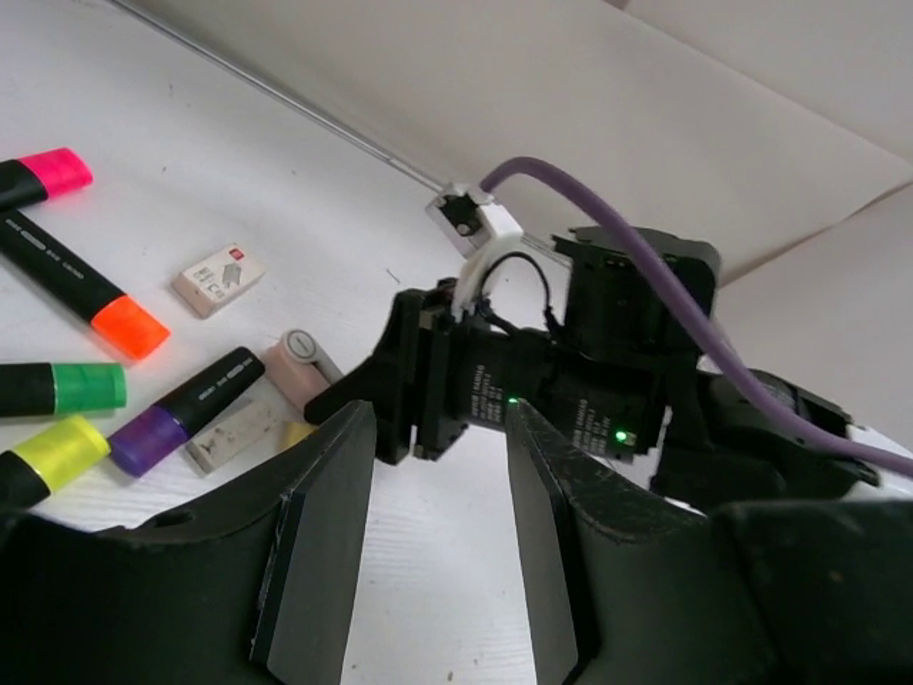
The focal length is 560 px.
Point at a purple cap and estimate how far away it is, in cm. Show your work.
Location: (153, 434)
Endpoints: (131, 422), (159, 460)
Apparent size = sqrt((159 - 131)^2 + (460 - 422)^2) = 47 px
Real size ≈ 2.4 cm
Depth = focal length * real size / apparent size = 560 * 2.4 / 47 = 28.6 cm
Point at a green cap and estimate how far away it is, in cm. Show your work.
Location: (83, 386)
Endpoints: (89, 364), (89, 411)
Apparent size = 411 - 364 = 47 px
Real size ≈ 2.4 cm
Depth = focal length * real size / apparent size = 560 * 2.4 / 47 = 28.6 cm
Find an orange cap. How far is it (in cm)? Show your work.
Location: (124, 324)
Endpoints: (105, 308), (154, 348)
Apparent size = sqrt((154 - 105)^2 + (348 - 308)^2) = 63 px
Real size ≈ 3.3 cm
Depth = focal length * real size / apparent size = 560 * 3.3 / 63 = 29.3 cm
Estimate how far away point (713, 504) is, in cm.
25.0
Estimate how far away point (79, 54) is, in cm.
40.0
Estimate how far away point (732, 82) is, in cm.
60.3
